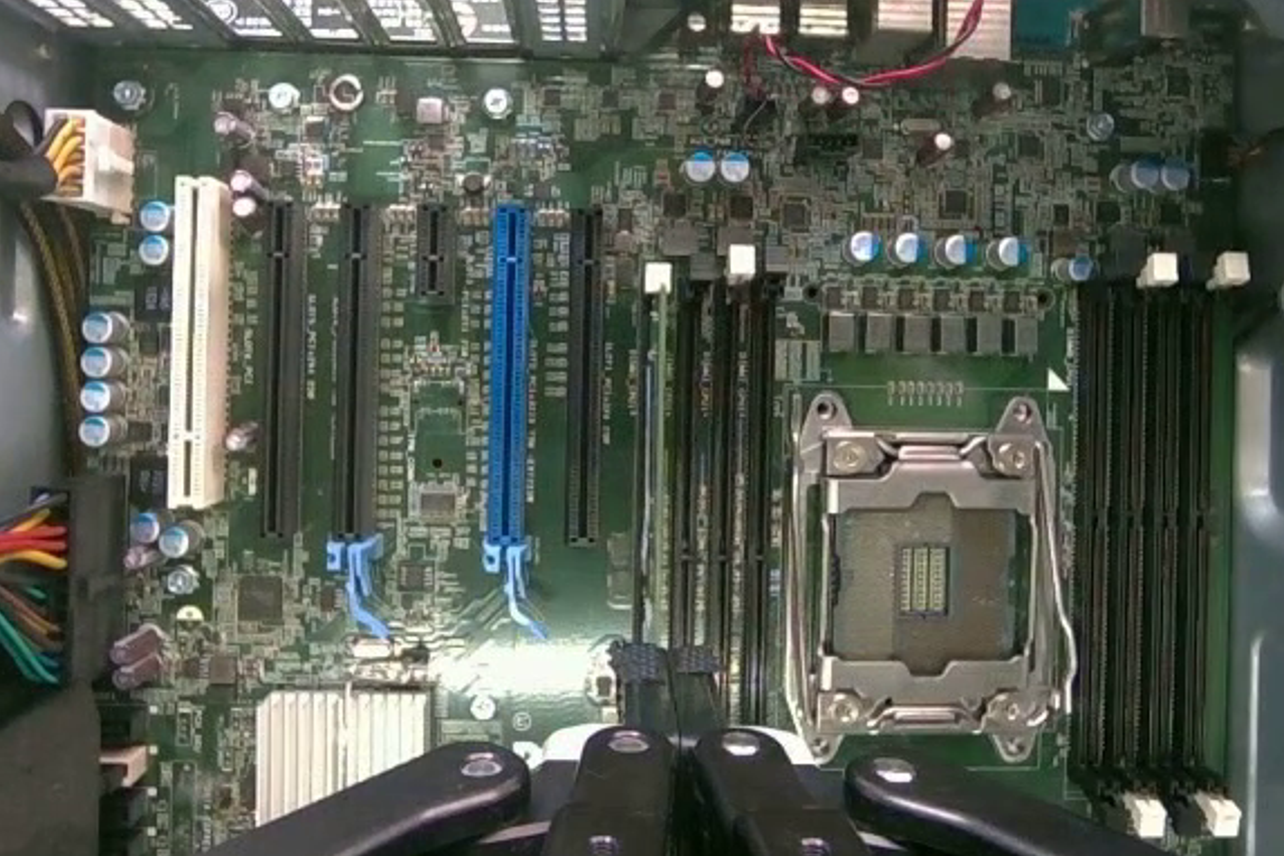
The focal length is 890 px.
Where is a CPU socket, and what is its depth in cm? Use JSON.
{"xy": [928, 626], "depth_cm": 24.5}
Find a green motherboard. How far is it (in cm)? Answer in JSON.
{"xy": [664, 399], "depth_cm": 24.5}
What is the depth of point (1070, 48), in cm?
25.1
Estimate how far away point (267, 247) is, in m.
0.234
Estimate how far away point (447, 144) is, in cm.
24.4
